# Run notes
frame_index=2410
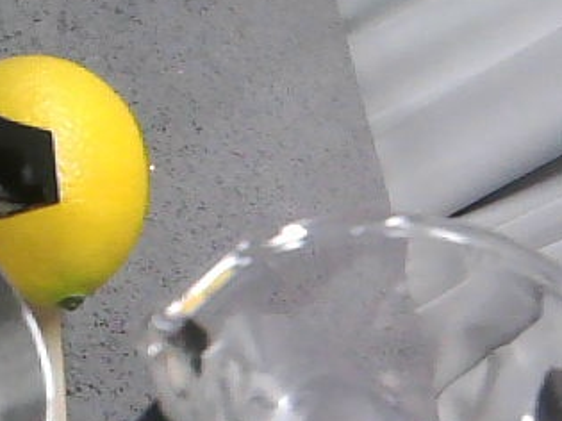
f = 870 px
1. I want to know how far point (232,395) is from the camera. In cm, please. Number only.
11.6
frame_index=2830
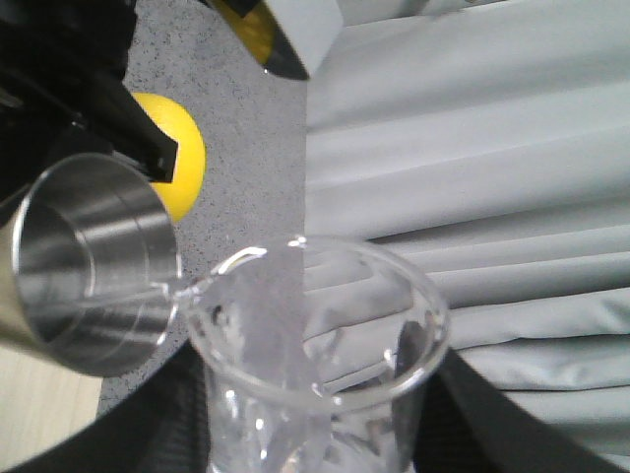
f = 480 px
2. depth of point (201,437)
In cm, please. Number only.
9.5
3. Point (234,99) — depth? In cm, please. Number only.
52.6
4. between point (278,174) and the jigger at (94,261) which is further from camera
point (278,174)
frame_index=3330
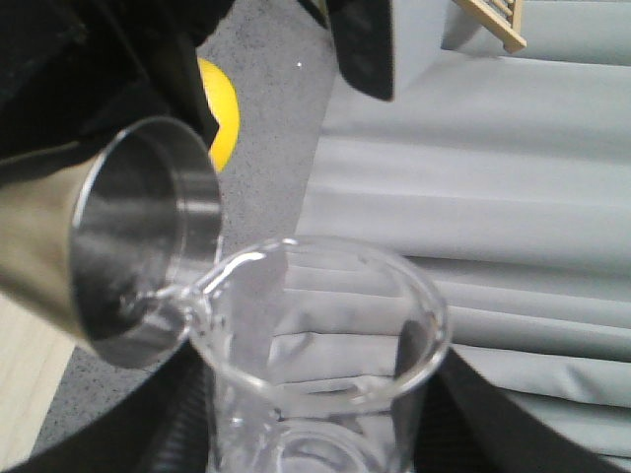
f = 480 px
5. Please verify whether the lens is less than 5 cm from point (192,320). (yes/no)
No.
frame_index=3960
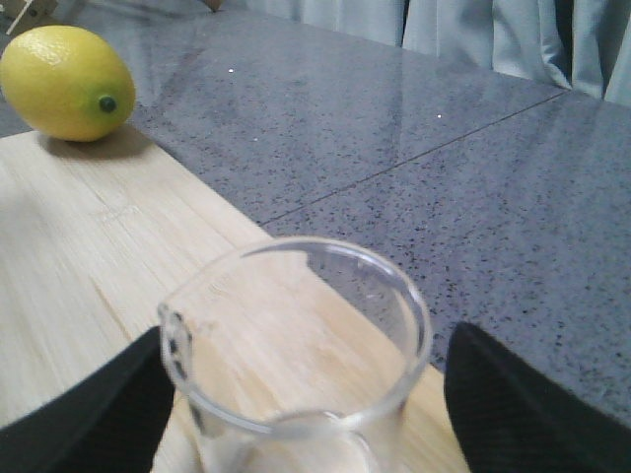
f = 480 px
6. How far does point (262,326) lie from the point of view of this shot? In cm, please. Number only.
16.7
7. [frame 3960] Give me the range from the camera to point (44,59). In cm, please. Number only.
25.6
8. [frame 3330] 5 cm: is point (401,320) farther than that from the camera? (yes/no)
Yes.
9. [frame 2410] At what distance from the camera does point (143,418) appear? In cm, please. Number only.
10.3
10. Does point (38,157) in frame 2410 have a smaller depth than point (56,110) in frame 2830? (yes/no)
No.
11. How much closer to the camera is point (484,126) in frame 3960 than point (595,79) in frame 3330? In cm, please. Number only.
28.9
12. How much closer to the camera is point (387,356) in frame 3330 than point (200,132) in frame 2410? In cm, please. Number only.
37.9
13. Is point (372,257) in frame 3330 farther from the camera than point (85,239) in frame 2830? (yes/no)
No.
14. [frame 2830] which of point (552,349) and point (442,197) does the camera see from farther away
point (442,197)
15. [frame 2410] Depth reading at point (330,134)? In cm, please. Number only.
63.2
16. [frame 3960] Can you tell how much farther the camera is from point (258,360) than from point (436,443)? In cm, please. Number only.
2.3
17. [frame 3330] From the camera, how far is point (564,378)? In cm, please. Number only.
50.7
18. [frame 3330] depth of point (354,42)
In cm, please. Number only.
13.0
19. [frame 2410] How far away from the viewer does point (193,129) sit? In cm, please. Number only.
49.4
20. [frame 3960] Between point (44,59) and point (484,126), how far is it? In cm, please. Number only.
29.1
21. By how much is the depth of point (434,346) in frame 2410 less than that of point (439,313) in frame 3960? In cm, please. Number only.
8.3
